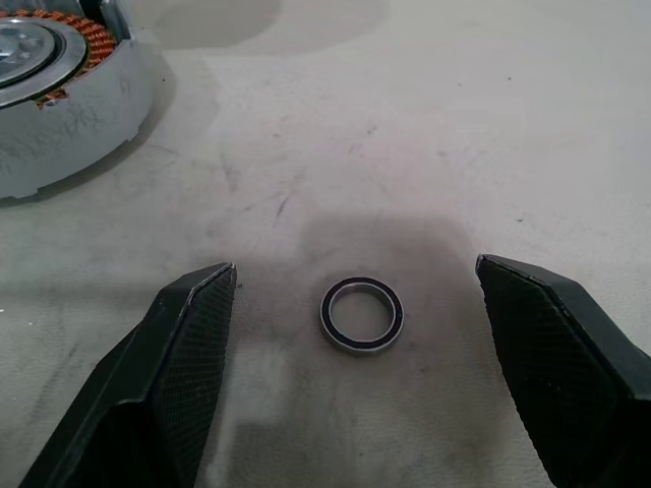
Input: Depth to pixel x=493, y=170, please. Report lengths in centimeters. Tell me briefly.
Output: Roughly 13.6 cm.
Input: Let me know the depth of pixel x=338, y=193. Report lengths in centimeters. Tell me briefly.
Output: 12.9 cm or so.
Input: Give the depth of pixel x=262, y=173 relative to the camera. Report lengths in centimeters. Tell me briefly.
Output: 13.4 cm from the camera.
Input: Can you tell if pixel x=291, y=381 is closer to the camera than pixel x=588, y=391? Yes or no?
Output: no
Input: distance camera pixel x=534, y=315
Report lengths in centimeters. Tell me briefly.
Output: It's 7.5 cm away.
